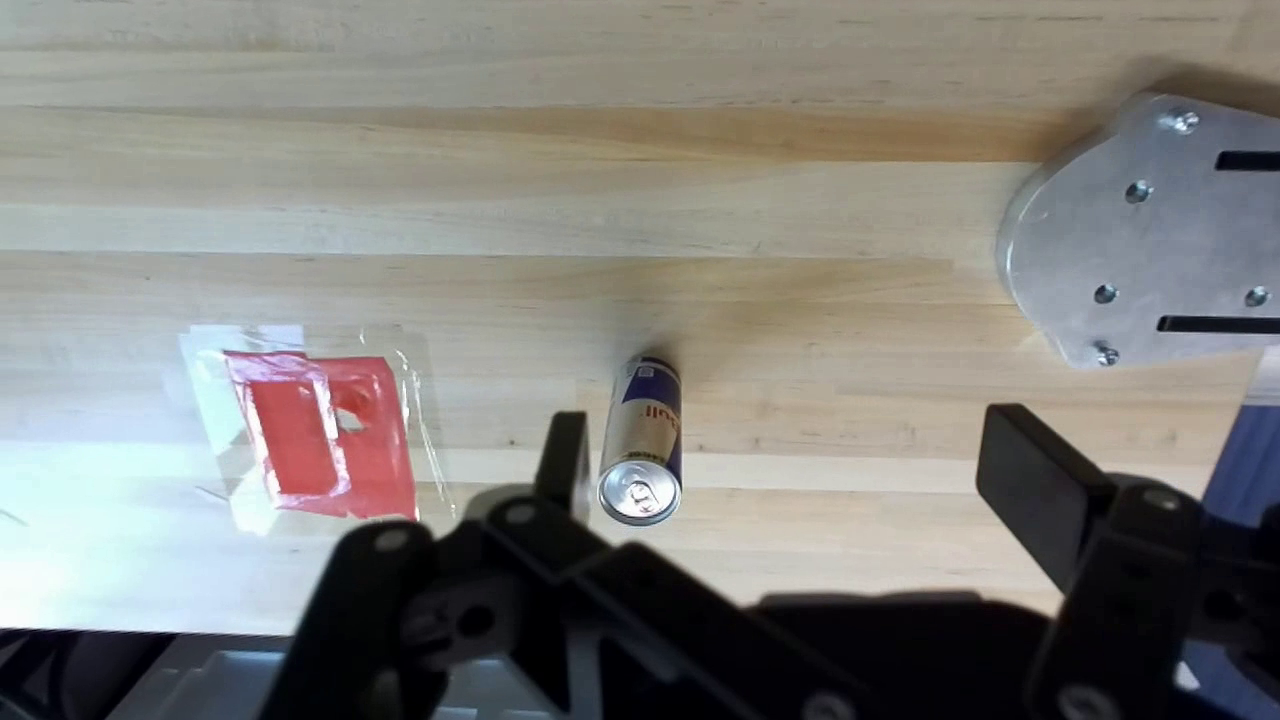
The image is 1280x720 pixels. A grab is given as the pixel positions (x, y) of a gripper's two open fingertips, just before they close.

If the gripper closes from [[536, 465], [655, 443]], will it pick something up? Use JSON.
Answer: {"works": false, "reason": "finger_hits_object"}

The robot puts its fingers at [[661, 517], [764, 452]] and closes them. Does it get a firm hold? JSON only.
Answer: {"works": false, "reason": "slips"}

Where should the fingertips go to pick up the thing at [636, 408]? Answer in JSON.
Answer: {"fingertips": [[584, 460], [696, 468]]}

